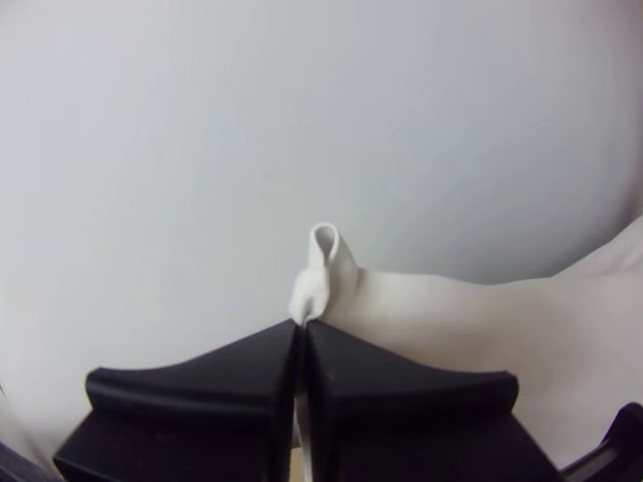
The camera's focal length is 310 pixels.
[request] Is pixel x=459, y=19 nearer the camera than pixel x=555, y=207 is?
[reply] yep
[request] Say the depth of pixel x=231, y=263.
[reply] approx. 30.0 centimetres
[request] Please determine how far apart pixel x=363, y=168 and pixel x=231, y=263 are.
[reply] approx. 16.2 centimetres
